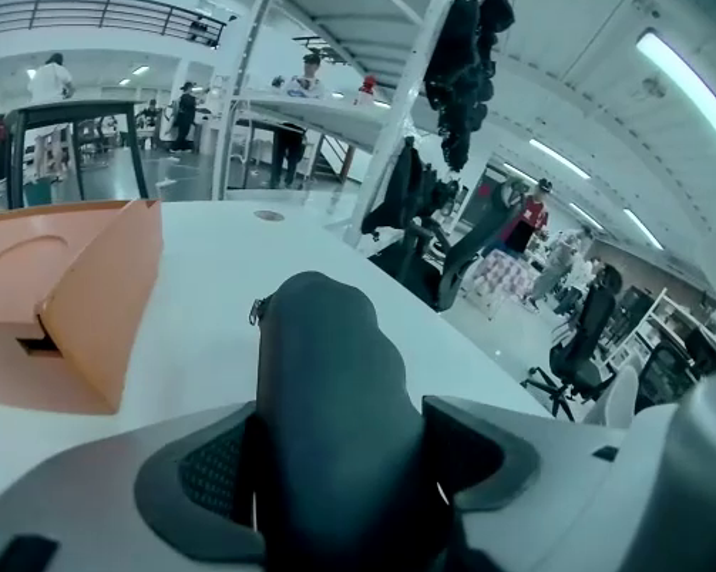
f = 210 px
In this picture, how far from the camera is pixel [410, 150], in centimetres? 46.5 centimetres.
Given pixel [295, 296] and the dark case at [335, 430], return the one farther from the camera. My answer is pixel [295, 296].
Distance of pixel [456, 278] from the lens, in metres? 1.119 metres from the camera.
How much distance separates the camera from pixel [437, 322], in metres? It's about 0.272 metres away.
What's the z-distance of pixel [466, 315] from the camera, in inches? Around 83.2 inches.
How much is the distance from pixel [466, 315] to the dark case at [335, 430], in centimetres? It's about 234.9 centimetres.
